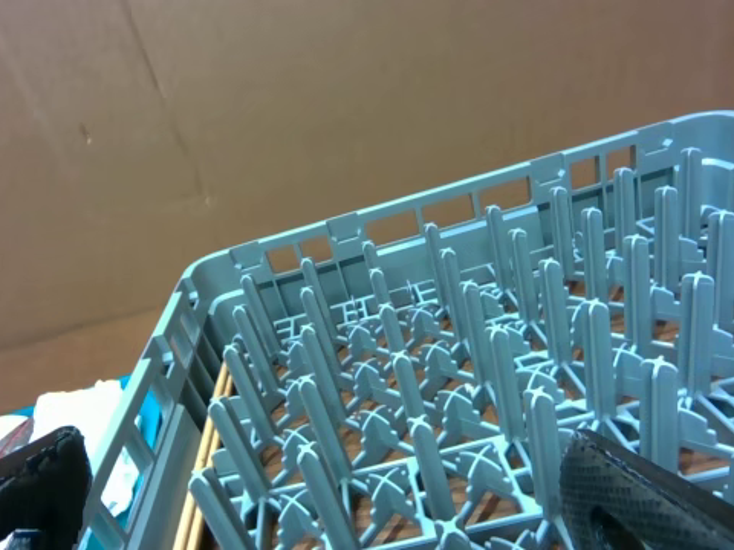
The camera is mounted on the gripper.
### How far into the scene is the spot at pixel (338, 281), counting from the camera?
0.48 m

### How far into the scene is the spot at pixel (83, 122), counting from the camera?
0.53 m

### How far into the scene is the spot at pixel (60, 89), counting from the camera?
0.51 m

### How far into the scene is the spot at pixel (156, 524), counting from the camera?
0.26 m

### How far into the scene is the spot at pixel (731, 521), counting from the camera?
0.06 m

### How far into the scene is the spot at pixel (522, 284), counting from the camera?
0.39 m

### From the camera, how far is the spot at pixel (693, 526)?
0.07 m

